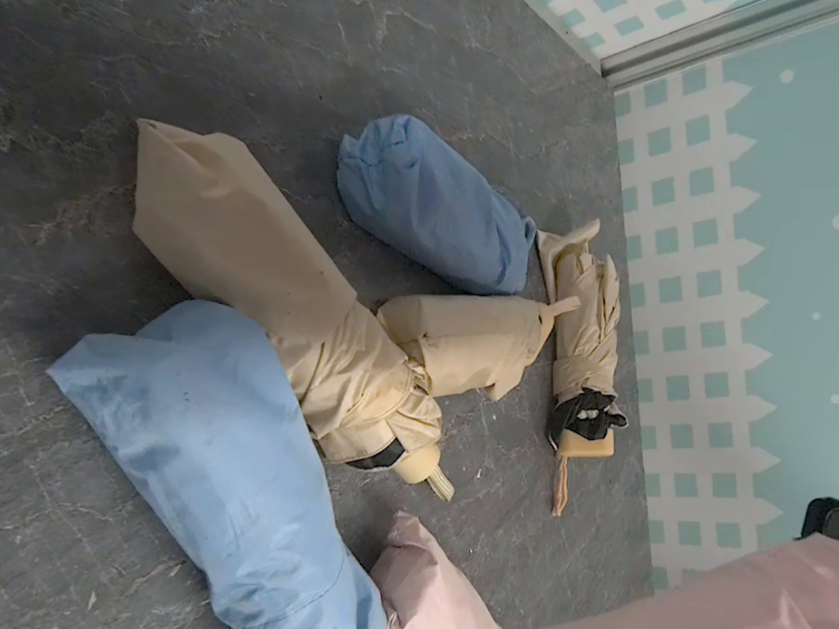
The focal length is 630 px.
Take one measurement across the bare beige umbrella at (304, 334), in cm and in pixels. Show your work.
Real size ≈ 19.8 cm
Endpoints: (139, 125), (421, 481)
Size in pixels = √((421 - 139)² + (481 - 125)²) = 454 px
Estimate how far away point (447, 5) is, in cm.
47.4
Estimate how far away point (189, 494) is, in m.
0.24
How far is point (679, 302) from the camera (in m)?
0.81
